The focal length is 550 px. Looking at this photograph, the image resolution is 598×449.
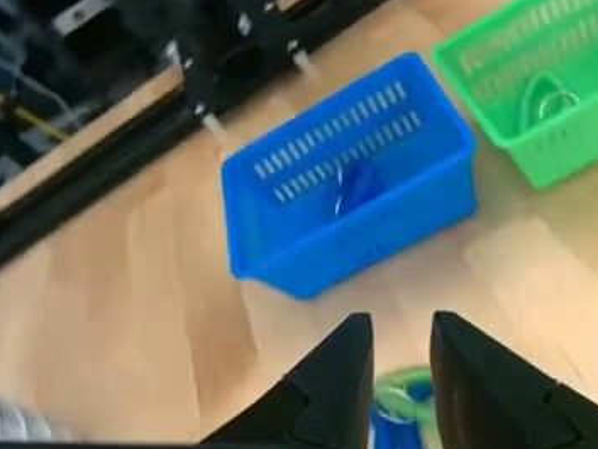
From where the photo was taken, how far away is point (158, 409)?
36.3cm

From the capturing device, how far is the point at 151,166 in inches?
22.20

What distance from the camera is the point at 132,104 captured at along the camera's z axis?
2.202 feet

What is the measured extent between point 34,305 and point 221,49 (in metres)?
0.291

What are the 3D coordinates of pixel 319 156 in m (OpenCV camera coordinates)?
(0.015, -0.048, 0.390)

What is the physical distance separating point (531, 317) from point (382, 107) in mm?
176

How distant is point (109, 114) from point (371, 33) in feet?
1.143

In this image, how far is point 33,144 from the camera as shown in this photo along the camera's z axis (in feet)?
6.927

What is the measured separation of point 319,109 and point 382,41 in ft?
0.520

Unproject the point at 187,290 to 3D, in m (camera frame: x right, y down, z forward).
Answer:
(-0.083, 0.050, 0.422)

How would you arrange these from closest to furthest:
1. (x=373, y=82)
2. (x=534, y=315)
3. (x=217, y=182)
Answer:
1. (x=534, y=315)
2. (x=373, y=82)
3. (x=217, y=182)

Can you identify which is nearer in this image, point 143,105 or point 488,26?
point 488,26

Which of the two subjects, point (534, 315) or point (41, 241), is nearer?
point (534, 315)

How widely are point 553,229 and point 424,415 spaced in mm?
123

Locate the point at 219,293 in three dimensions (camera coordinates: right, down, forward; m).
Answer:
(-0.056, 0.050, 0.400)

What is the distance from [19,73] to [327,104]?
2.037 m

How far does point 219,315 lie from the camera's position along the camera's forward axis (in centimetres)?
38.7

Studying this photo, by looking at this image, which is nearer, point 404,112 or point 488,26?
point 488,26

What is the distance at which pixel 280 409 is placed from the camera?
0.209 ft

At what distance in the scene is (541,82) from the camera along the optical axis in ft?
1.142

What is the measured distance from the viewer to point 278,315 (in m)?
0.358

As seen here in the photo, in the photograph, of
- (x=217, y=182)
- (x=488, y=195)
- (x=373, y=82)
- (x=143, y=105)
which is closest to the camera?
(x=488, y=195)

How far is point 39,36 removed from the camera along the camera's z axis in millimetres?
326
